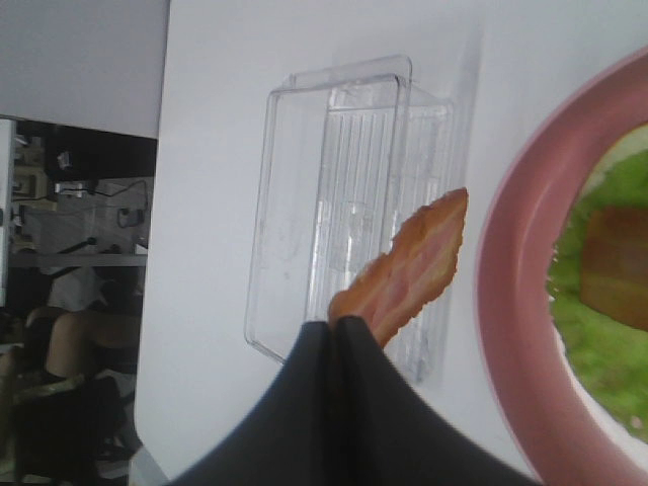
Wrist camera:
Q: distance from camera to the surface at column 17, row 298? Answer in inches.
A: Close to 91 in.
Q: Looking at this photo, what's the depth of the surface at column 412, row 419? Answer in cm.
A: 8 cm, roughly.
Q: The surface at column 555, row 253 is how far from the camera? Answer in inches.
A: Depth: 9 in.
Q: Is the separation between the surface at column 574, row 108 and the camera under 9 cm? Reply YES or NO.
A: NO
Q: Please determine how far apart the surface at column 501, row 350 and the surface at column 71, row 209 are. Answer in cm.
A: Roughly 368 cm in a straight line.
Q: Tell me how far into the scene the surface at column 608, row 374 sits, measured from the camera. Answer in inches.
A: It's roughly 8 in from the lens.
